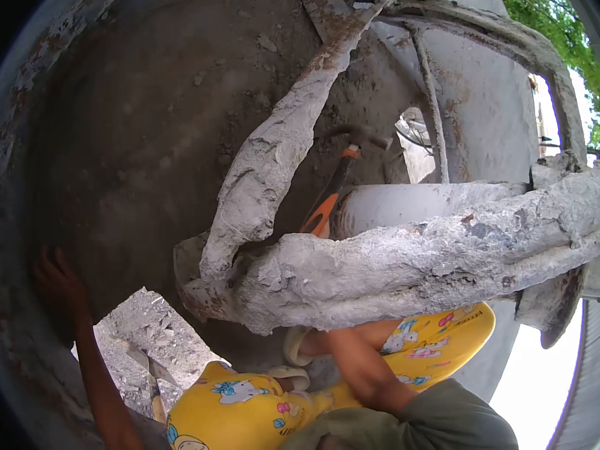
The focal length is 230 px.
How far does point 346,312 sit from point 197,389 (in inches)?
6.59

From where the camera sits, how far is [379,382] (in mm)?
273

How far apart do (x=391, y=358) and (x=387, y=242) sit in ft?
1.17

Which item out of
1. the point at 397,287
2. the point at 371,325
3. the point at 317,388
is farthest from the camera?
the point at 317,388

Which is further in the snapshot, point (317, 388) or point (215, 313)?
point (317, 388)

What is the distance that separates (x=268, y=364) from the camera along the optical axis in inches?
18.41

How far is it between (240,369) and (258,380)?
0.806ft

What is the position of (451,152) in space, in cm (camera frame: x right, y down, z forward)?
(65.4, -32.3, 81.5)

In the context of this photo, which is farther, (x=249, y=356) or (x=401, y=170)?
(x=401, y=170)

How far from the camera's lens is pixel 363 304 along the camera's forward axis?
143 millimetres

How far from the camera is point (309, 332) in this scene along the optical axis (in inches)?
17.47

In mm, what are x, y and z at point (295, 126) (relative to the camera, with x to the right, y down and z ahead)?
(-4, -72, 159)

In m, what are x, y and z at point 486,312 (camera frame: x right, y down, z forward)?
(0.332, 0.158, 0.289)

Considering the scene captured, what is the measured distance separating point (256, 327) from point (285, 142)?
15.9cm

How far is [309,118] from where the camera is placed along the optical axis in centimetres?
16.5

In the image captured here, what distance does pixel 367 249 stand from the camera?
0.436 feet

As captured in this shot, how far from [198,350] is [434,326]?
0.99 meters

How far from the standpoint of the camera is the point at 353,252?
0.449 feet

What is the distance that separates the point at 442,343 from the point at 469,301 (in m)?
0.29

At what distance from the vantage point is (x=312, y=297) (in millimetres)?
153

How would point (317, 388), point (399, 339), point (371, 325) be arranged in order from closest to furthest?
point (399, 339) → point (371, 325) → point (317, 388)

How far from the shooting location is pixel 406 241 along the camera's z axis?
12.3 cm

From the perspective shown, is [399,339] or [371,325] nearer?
[399,339]
